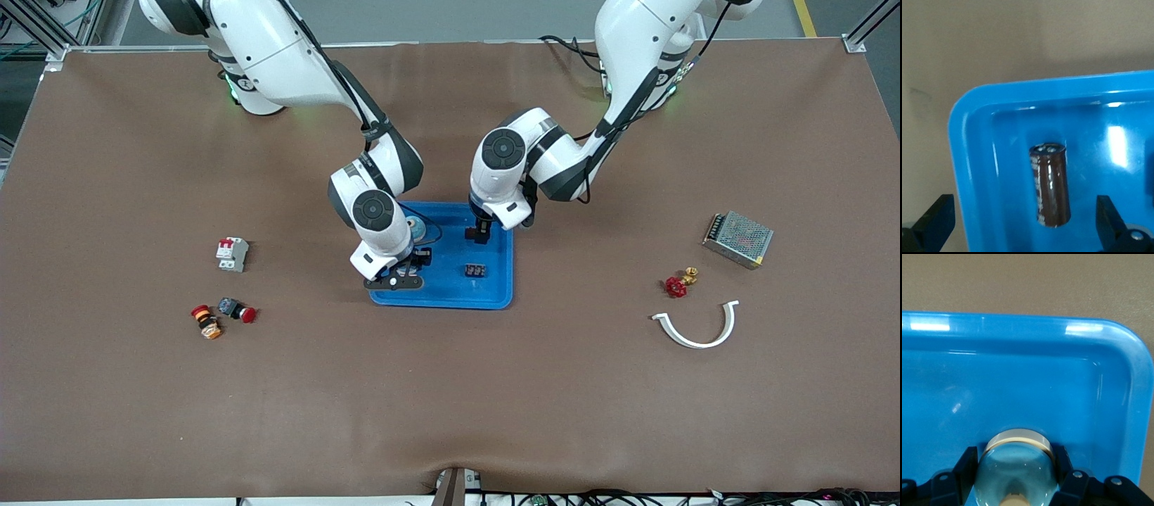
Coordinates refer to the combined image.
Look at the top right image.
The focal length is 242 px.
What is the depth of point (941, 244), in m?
0.132
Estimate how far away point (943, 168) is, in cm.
22.2
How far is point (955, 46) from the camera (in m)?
0.198
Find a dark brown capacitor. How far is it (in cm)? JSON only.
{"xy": [1050, 183], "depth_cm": 18.1}
